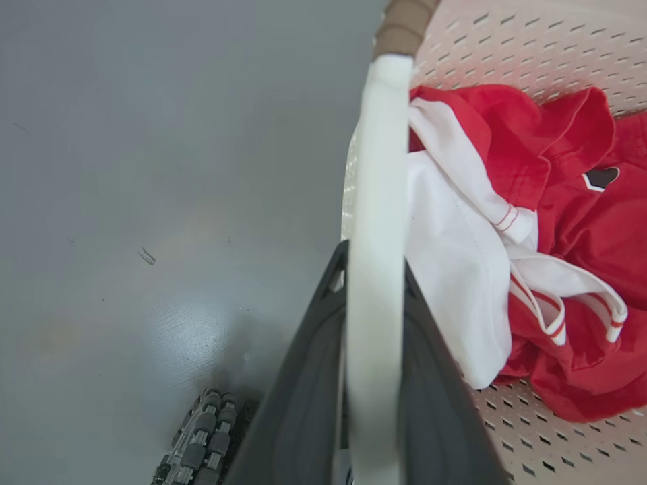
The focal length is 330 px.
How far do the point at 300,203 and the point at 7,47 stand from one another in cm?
36.3

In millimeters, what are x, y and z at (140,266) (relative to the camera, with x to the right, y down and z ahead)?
(-223, 29, 421)

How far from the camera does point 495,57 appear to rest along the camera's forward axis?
159mm

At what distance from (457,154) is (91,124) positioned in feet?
1.363

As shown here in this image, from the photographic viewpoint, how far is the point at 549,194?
0.674 ft

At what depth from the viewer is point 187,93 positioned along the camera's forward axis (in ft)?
1.300

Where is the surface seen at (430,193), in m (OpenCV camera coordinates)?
(0.058, -0.027, 0.173)

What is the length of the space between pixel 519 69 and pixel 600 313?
0.142m

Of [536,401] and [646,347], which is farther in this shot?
[536,401]

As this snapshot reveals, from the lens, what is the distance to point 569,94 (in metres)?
0.183

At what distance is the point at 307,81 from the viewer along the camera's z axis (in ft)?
1.318

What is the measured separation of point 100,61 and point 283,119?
0.695ft

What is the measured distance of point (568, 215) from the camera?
0.683 ft

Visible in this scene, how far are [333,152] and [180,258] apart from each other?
232 millimetres

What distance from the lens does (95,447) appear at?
45.8 centimetres

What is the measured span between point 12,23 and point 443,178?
1.614 feet

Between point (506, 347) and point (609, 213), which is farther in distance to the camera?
point (609, 213)

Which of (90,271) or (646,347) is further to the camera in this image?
(90,271)

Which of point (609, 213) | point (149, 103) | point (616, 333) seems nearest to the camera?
point (616, 333)

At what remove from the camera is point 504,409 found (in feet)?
0.660

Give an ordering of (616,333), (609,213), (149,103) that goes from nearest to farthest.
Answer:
(616,333) < (609,213) < (149,103)

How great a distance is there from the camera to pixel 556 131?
0.179m

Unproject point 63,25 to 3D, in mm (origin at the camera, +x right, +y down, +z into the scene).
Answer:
(-290, -241, 366)
